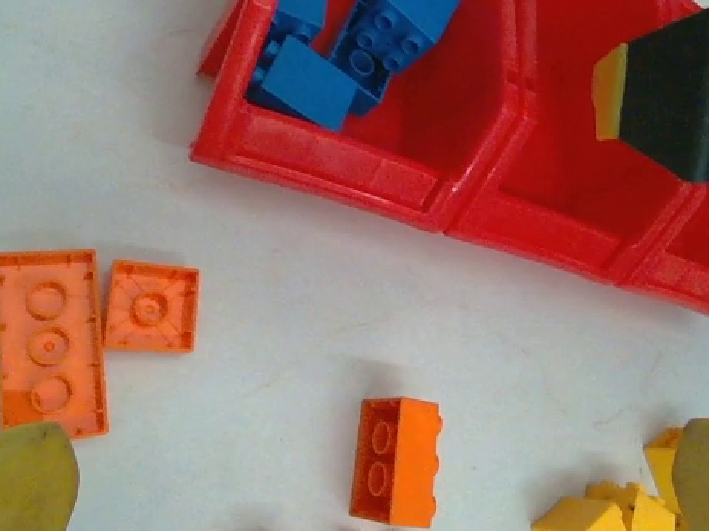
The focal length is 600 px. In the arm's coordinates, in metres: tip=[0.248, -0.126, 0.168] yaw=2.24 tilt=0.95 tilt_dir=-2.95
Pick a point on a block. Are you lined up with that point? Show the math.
Block: pixel (153, 299)
Spot straight below the gripper: (143, 452)
Offset right in the picture: about -0.004 m
Offset up in the picture: about 0.054 m
Picture right, in the arm's axes = (cos(yaw), sin(yaw)) = (cos(2.24), sin(2.24)) = (-0.620, 0.784)
Picture up, in the arm's axes = (-sin(yaw), cos(yaw)) = (-0.784, -0.620)
Move = offset right * picture right + offset up * picture up = -0.004 * (-0.620, 0.784) + 0.054 * (-0.784, -0.620) = (-0.040, -0.037) m
Target = tip + move = (0.248, -0.126) + (-0.040, -0.037) = (0.208, -0.163) m
Distance to move = sqrt((-0.040)^2 + (-0.037)^2) = 0.054 m
Lined up (within 0.02 m)? 0.054 >= 0.02, so no
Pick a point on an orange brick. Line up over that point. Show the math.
Orange brick: pixel (48, 306)
Spot straight below the gripper: (143, 452)
Offset right in the picture: about -0.039 m
Offset up in the picture: about 0.047 m
Picture right, in the arm's axes = (cos(yaw), sin(yaw)) = (cos(2.24), sin(2.24)) = (-0.620, 0.784)
Picture up, in the arm's axes = (-sin(yaw), cos(yaw)) = (-0.784, -0.620)
Move = offset right * picture right + offset up * picture up = -0.039 * (-0.620, 0.784) + 0.047 * (-0.784, -0.620) = (-0.013, -0.060) m
Target = tip + move = (0.248, -0.126) + (-0.013, -0.060) = (0.235, -0.186) m
Distance to move = sqrt((-0.013)^2 + (-0.060)^2) = 0.061 m
Lined up to begin with (within 0.02 m)? 0.061 >= 0.02, so no
